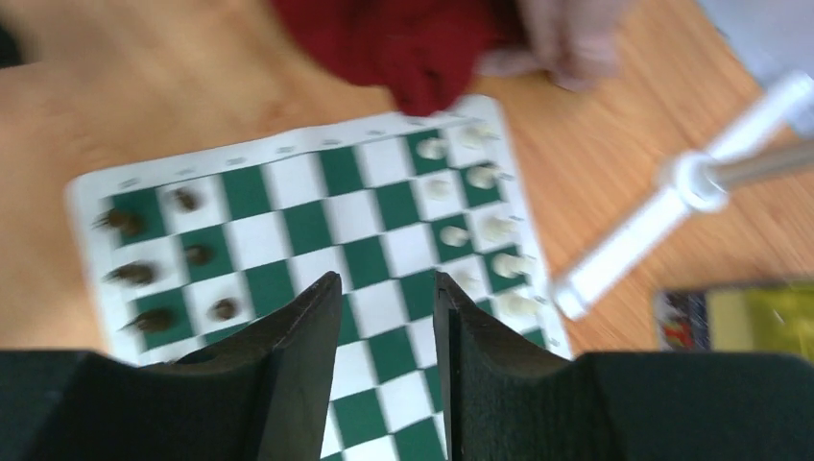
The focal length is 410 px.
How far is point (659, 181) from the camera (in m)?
0.39
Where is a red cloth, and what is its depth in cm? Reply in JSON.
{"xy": [405, 45], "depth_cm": 29.3}
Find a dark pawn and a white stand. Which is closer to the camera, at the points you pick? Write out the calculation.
Dark pawn: at (154, 321), depth ≈ 28.3 cm
White stand: at (693, 192), depth ≈ 36.9 cm
Comparison: 28.3 < 36.9
Closer: dark pawn
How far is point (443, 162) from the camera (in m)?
0.35
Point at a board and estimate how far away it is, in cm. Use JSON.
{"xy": [363, 197], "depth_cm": 32.8}
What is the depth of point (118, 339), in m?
0.28
